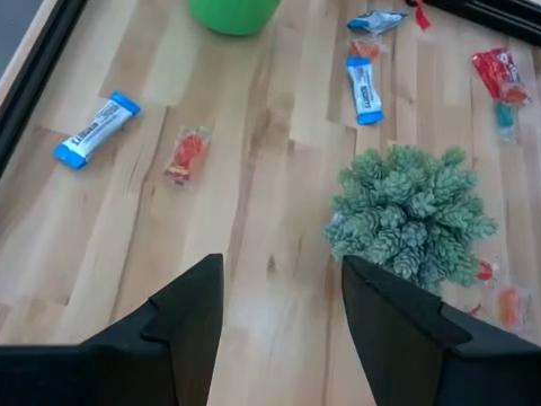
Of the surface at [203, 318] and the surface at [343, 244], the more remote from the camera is the surface at [343, 244].
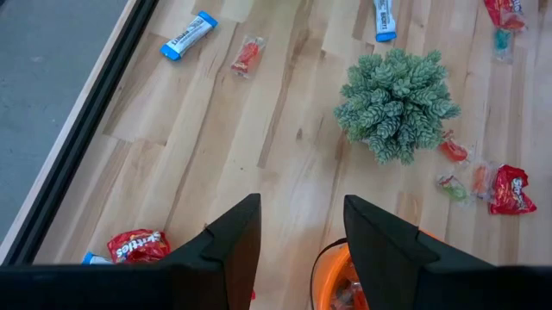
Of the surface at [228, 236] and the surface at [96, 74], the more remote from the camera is the surface at [96, 74].
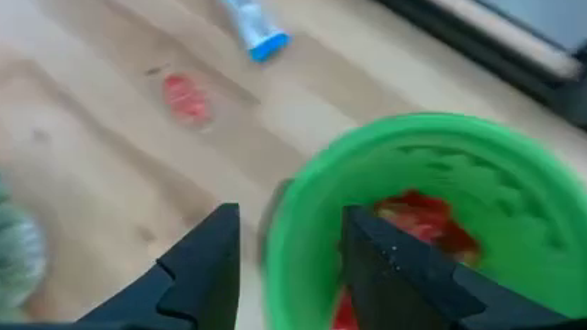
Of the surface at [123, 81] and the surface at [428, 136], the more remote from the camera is the surface at [123, 81].
